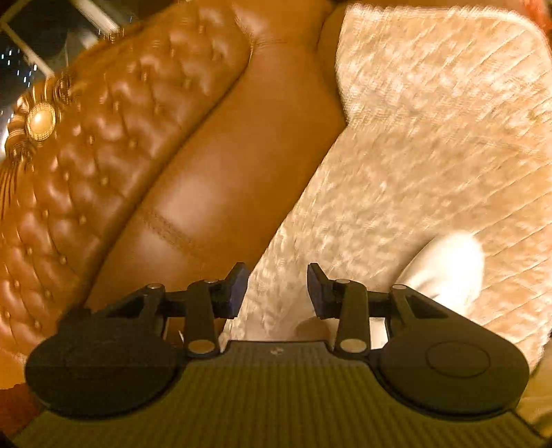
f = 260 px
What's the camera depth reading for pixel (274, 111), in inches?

21.8

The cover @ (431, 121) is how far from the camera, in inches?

17.8

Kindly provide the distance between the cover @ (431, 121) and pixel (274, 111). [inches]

13.9

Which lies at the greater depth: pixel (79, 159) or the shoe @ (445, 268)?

pixel (79, 159)

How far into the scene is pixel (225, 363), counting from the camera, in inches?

2.2

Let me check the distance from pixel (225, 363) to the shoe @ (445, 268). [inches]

11.5

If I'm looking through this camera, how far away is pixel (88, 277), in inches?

17.1

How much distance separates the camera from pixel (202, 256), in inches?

20.1

